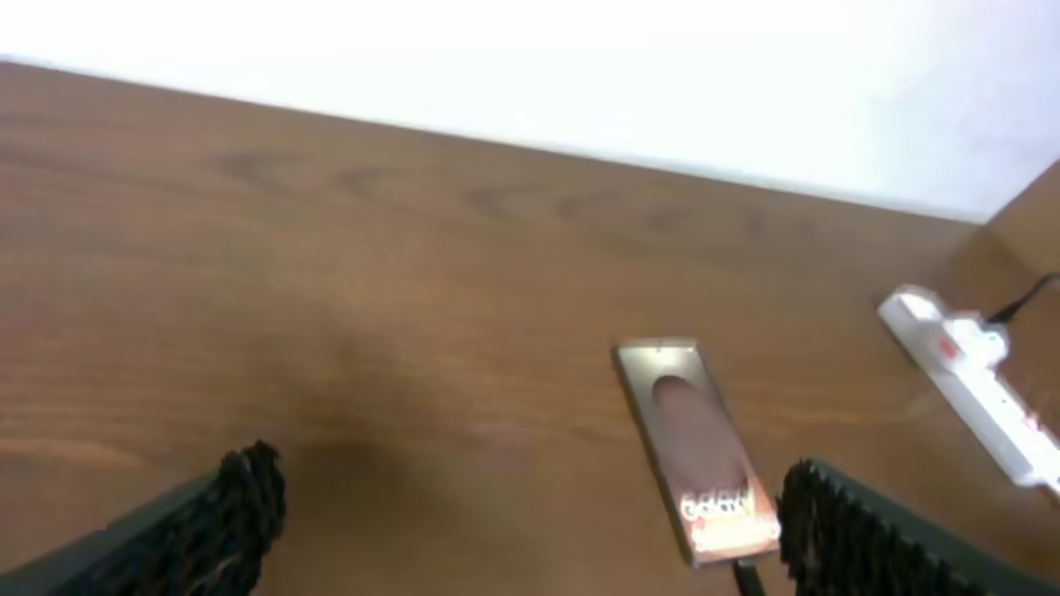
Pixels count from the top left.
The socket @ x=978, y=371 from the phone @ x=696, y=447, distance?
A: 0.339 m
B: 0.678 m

A

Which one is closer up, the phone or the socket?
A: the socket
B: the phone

B

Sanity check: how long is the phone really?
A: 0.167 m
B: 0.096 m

A

